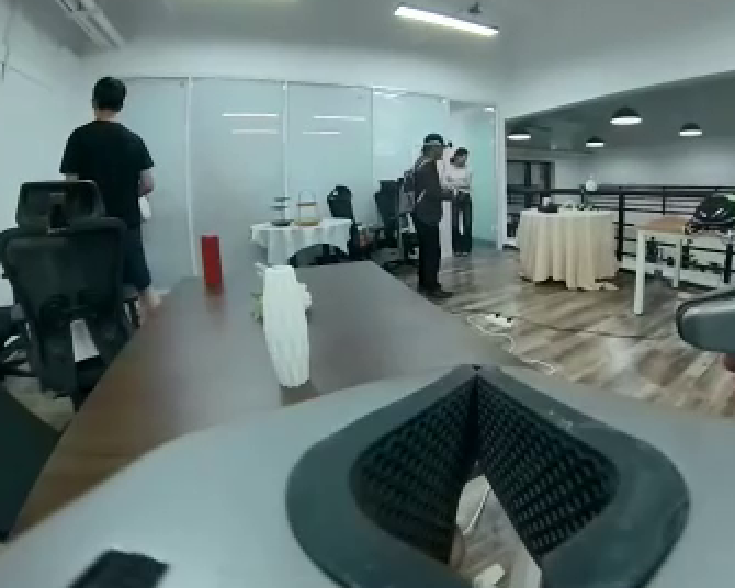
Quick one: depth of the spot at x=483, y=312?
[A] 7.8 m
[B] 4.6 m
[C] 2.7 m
C
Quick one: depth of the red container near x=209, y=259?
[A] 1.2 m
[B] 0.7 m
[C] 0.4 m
A
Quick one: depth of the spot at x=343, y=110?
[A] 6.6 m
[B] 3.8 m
B
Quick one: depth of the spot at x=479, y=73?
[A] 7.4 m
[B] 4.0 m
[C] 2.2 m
B
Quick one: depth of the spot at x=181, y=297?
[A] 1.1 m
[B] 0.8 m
A
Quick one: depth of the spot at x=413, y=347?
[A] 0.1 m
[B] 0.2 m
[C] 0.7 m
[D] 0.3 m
C
